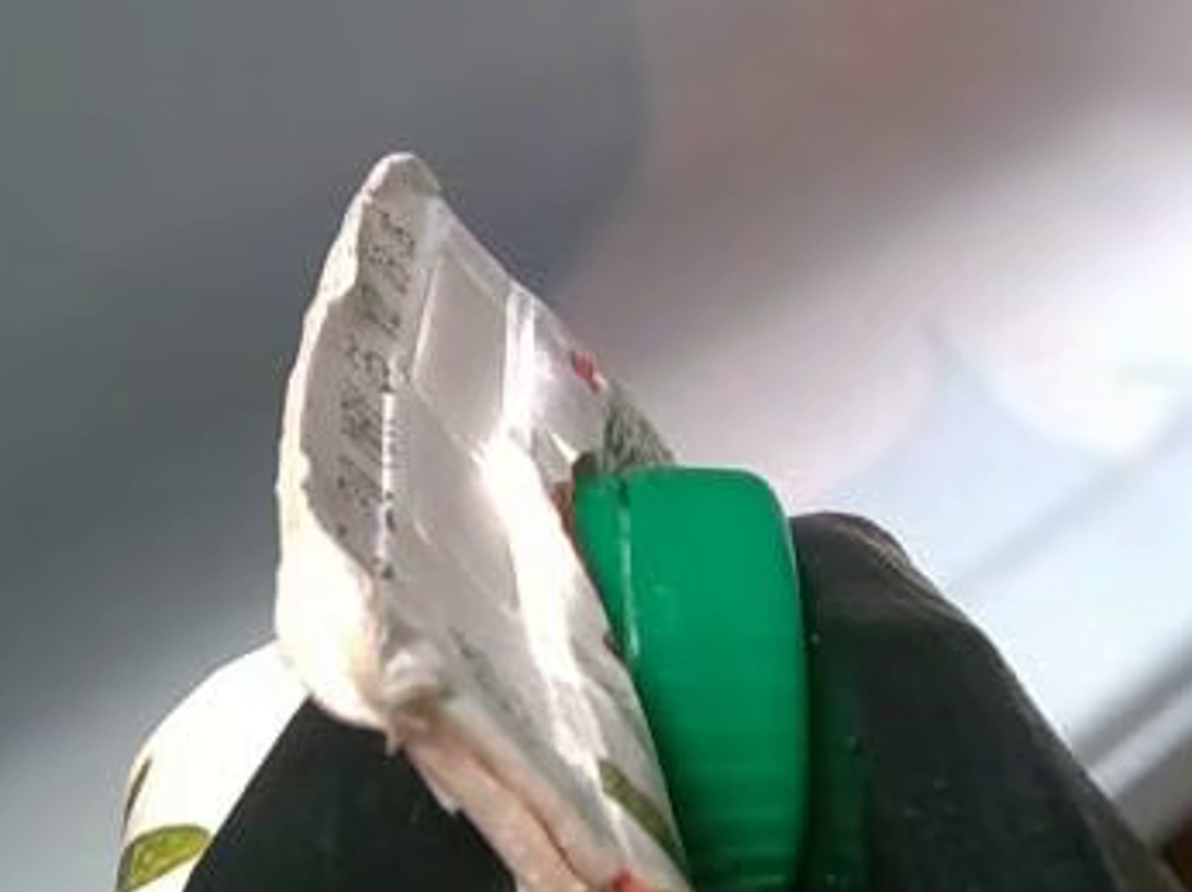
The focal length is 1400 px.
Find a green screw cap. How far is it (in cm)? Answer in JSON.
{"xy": [683, 545], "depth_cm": 7.8}
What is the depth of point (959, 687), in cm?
6.8
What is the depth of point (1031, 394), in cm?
25.5
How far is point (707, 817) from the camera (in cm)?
7.2
